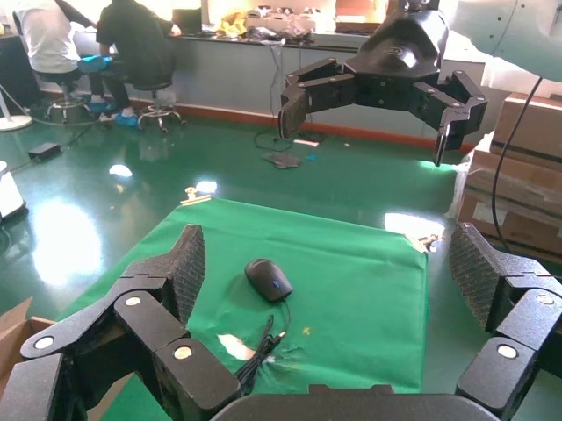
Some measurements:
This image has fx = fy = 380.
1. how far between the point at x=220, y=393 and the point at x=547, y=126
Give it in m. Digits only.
1.808
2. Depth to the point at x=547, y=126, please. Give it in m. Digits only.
1.470
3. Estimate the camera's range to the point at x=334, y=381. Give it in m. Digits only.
0.552
